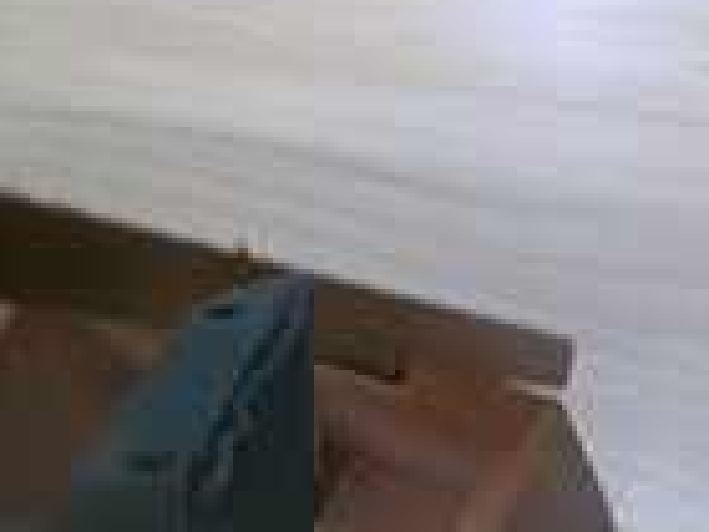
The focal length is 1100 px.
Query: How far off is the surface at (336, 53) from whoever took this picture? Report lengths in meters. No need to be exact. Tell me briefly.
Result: Roughly 0.35 meters from the viewpoint.
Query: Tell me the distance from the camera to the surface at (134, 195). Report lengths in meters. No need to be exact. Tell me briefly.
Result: About 0.34 meters from the camera.
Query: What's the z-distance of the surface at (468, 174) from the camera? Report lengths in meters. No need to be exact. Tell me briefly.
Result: 0.30 meters.
